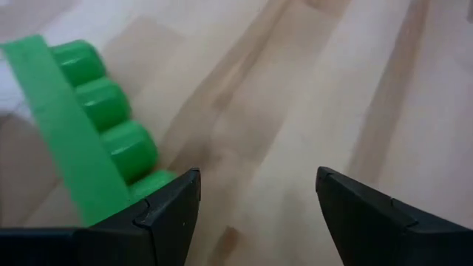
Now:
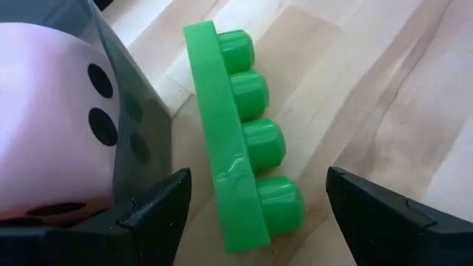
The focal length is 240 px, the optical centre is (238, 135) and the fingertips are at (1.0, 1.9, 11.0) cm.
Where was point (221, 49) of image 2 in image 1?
[58, 63]
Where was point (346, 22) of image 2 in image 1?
[191, 32]
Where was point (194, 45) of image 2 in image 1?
[21, 61]
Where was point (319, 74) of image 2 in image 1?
[162, 83]
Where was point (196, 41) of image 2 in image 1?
[23, 57]
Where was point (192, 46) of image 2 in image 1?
[18, 62]
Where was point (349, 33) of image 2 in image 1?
[192, 43]
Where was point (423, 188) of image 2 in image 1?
[248, 181]
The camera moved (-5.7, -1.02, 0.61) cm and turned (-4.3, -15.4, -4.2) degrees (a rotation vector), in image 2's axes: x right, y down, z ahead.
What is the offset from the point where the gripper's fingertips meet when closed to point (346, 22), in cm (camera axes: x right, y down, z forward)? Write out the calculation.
Same point in image 1: (191, 32)
Lens distortion: small
Corrected for the turn = (191, 32) rotated by (4.3, 15.4, 4.2) degrees = (264, 10)
Shift in x = 264 - 346 = -82 px
Pixels from centre = 264 - 238 = 26 px
Depth = (focal length * move right - pixels from centre * move ahead) / shift = (240 * (-5.7) - 26 * 0.61) / (-82) = (-1368 - 15.86) / (-82) = -1383.86 / (-82) = 16.9 cm
Right of the camera ≈ 7.8 cm
Down from the camera ≈ -8.1 cm
From the fingertips = (right, down, depth) - fingertips = (7.8, -8.1, 16.9) - (1.0, 1.9, 11.0) = (6.8, -10.0, 5.9) cm
Would the fingertips close on that exact spot? no
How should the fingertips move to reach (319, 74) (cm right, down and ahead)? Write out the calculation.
Same point in image 1: (162, 83)
Lens distortion: small
Corrected for the turn = (162, 83) rotated by (4.3, 15.4, 4.2) degrees = (233, 63)
Shift in x = 233 - 319 = -86 px
Pixels from centre = 233 - 238 = -5 px
Depth = (focal length * move right - pixels from centre * move ahead) / shift = (240 * (-5.7) - (-5) * 0.61) / (-86) = (-1368 - (-3.05)) / (-86) = -1364.95 / (-86) = 15.9 cm
Right of the camera = (x - centre x) * depth / focal length = (319 - 238) * 15.9 / 240 = 5.4 cm
Down from the camera = (y - centre y) * depth / focal length = (74 - 135) * 15.9 / 240 = -4.0 cm
From the fingertips = (right, down, depth) - fingertips = (5.4, -4.0, 15.9) - (1.0, 1.9, 11.0) = (4.4, -5.9, 4.9) cm
Would the fingertips close on that exact spot? no
